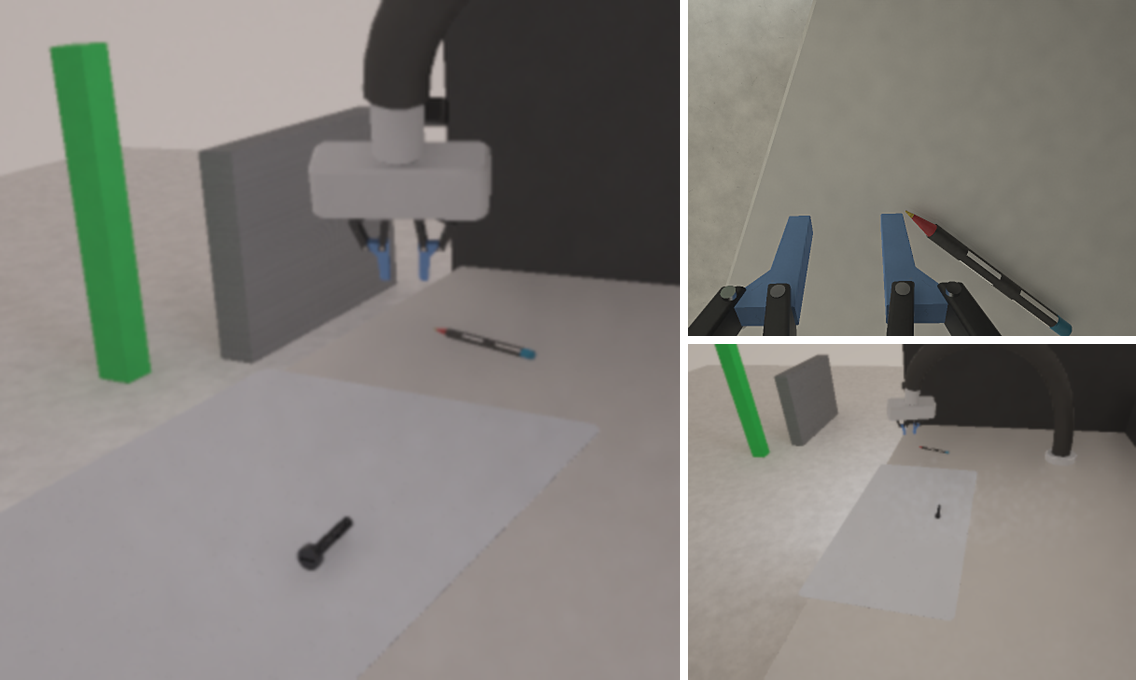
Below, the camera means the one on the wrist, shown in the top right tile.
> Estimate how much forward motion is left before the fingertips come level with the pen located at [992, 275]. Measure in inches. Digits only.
0.8
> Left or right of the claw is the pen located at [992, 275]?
right
